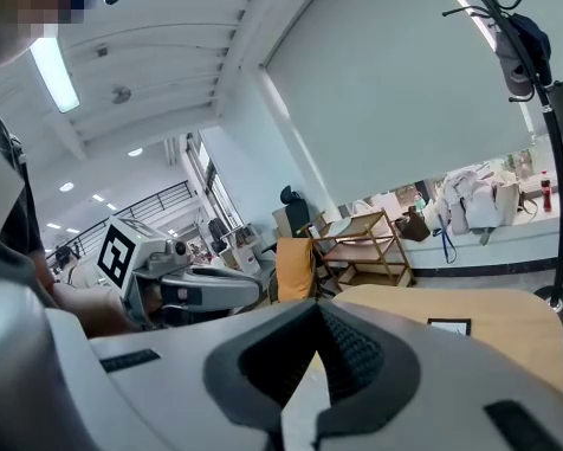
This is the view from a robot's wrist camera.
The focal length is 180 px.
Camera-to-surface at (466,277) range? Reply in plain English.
The camera's distance to the surface at (466,277) comes out to 2.7 feet.
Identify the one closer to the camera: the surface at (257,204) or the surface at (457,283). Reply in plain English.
The surface at (257,204) and the surface at (457,283) differ in depth, and the closer of them is the surface at (457,283).
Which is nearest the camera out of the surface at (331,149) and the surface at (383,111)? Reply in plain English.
Of the surface at (331,149) and the surface at (383,111), the camera is closer to the surface at (383,111).
